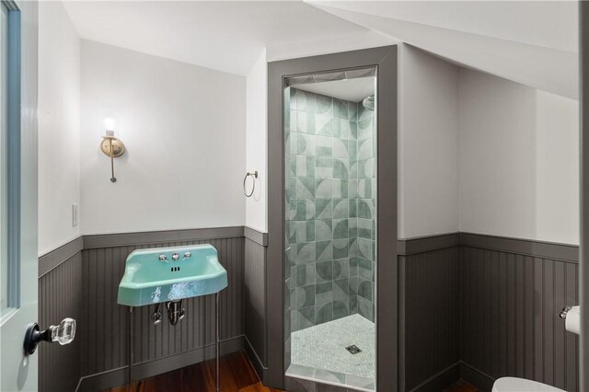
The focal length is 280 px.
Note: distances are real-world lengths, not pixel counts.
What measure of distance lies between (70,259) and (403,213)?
1.97 meters

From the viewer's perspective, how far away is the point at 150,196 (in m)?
2.02

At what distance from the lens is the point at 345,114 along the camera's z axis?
2.82m

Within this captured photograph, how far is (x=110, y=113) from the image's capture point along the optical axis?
1.89m

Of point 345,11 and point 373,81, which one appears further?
point 373,81

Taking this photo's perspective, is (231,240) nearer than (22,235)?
No

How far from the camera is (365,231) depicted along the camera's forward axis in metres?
2.79

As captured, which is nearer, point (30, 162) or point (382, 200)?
point (30, 162)

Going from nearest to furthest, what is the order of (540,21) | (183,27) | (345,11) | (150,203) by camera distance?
(540,21)
(345,11)
(183,27)
(150,203)

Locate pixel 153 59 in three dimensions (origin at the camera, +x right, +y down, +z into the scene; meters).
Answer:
(-1.03, -0.99, 2.03)

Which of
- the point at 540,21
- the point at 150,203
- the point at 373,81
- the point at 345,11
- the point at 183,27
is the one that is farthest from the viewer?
the point at 373,81

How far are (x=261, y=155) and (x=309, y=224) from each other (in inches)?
38.4

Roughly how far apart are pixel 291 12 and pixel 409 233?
1450 millimetres

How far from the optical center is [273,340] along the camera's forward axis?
1896 millimetres

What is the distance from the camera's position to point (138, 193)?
198 centimetres

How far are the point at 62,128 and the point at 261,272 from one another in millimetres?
1454

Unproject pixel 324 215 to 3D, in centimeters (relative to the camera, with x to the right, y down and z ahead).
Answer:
(30, 20, 276)

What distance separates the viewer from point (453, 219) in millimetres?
1976

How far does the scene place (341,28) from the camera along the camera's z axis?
1675 millimetres

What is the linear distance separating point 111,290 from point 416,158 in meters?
2.19

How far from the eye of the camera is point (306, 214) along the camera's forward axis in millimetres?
2682

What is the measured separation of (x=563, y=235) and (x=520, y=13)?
1452 millimetres

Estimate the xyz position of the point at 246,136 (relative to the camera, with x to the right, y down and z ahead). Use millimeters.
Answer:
(-406, -498, 2348)
